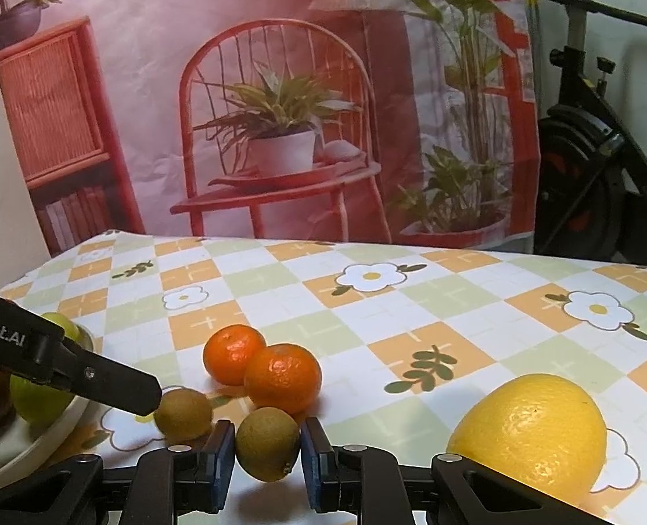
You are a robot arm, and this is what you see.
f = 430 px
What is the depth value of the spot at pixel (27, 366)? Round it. 4 inches.
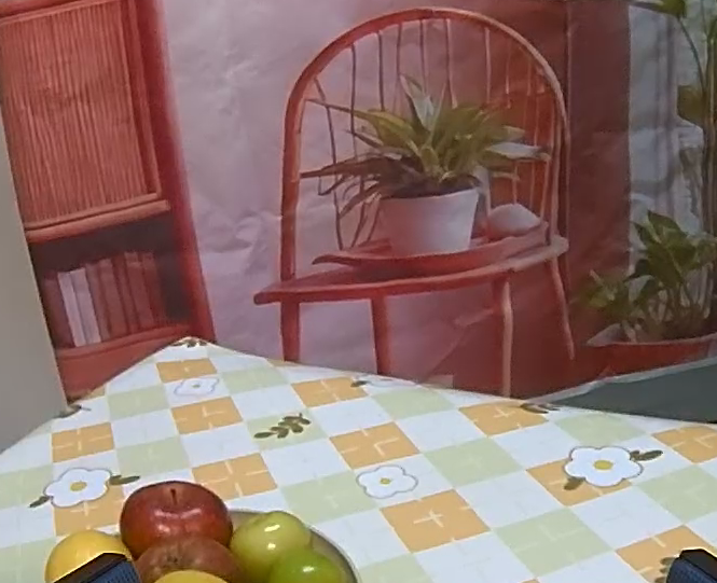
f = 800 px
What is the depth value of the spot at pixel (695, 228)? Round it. 48 inches.
